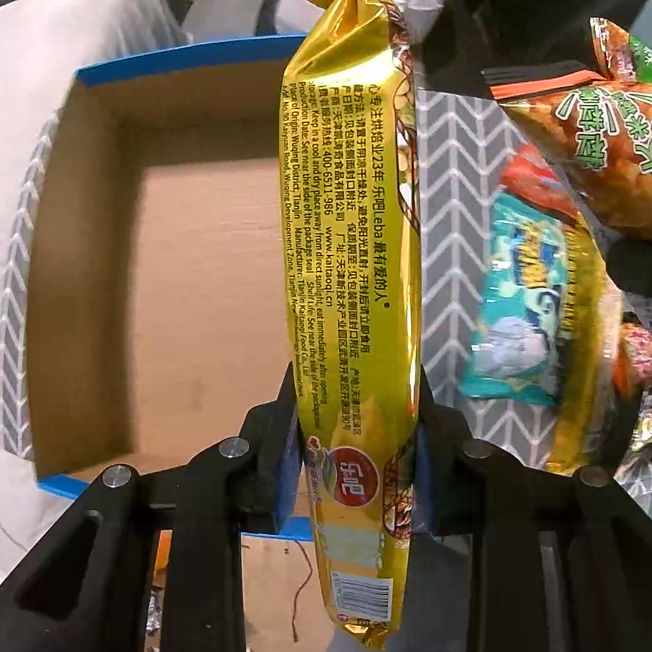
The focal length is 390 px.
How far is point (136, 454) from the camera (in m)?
0.269
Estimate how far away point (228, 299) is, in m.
0.295
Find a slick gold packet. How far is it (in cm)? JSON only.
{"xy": [349, 186], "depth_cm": 7.5}
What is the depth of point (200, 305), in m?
0.293
